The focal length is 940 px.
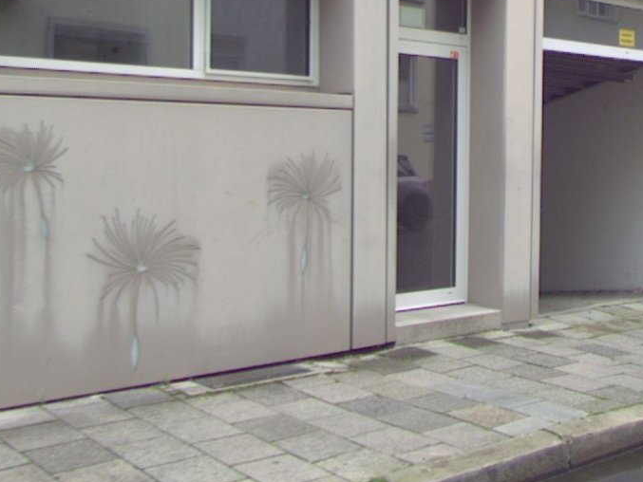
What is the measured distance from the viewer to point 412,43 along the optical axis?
24.6 feet

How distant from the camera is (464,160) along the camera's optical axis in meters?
7.98

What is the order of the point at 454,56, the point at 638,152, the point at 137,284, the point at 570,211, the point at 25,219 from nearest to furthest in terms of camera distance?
the point at 25,219 → the point at 137,284 → the point at 454,56 → the point at 638,152 → the point at 570,211

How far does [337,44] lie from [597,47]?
3015 millimetres

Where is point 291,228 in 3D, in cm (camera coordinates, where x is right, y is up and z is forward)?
(-20, 9, 635)

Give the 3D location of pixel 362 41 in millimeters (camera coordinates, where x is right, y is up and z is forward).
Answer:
(291, 1368, 6601)

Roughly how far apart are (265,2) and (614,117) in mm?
5221

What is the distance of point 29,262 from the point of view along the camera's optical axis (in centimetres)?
526

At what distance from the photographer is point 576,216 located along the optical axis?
37.5ft

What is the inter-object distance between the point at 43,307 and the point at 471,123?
4.08 m

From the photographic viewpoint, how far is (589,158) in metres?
11.2

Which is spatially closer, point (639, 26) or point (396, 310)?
point (396, 310)

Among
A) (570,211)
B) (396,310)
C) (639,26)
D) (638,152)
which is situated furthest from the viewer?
(570,211)

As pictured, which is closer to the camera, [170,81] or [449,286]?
[170,81]

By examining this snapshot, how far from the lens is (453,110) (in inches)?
316

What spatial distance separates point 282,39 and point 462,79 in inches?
71.8

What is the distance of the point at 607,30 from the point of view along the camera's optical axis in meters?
8.62

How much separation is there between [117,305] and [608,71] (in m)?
6.56

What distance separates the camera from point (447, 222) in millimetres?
8113

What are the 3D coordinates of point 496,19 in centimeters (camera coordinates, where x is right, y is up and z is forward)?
(146, 177, 767)

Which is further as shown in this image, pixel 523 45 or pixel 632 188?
pixel 632 188

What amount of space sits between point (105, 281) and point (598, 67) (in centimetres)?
626

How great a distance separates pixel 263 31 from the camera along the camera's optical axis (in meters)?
7.24
